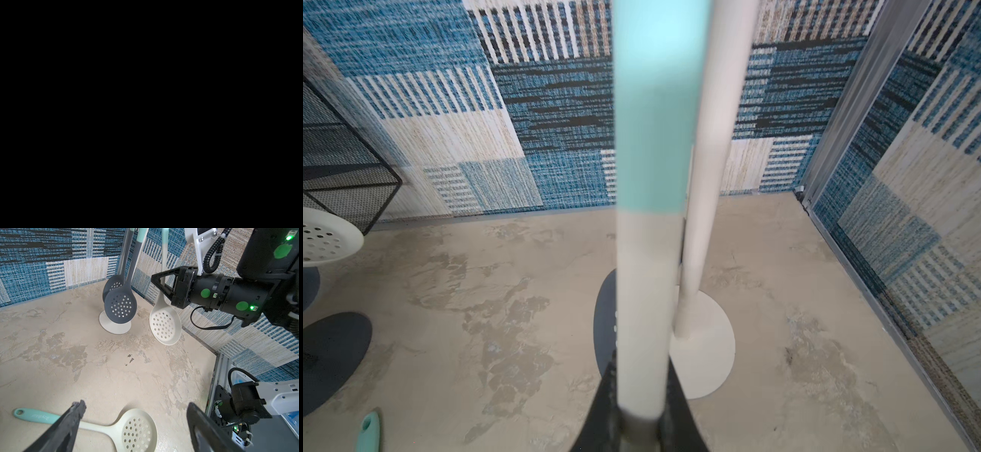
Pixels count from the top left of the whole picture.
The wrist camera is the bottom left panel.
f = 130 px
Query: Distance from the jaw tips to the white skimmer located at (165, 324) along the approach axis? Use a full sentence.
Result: The forward distance from the fingertips along the tool axis to the white skimmer located at (165, 324) is 235 millimetres.
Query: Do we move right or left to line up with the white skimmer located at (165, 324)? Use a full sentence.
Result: To line up with the white skimmer located at (165, 324), the gripper must shift right.
